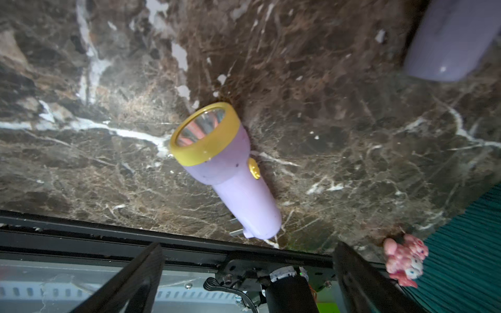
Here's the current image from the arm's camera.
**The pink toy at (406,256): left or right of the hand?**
I'd say right.

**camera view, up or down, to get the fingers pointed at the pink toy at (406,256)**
Should be down.

